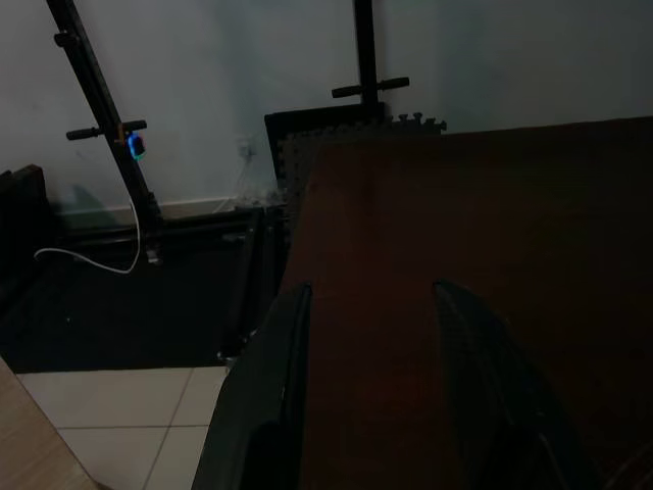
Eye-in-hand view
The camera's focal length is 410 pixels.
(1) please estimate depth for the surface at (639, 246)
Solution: 0.341 m.
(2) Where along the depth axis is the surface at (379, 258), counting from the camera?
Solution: 0.343 m.
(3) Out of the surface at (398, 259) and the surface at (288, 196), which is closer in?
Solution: The surface at (398, 259).
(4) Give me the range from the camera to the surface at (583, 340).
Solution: 0.265 m.
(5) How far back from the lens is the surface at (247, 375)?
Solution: 0.073 m.
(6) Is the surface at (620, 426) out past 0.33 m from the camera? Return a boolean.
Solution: False
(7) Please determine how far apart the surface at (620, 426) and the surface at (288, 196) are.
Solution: 1.173 m.
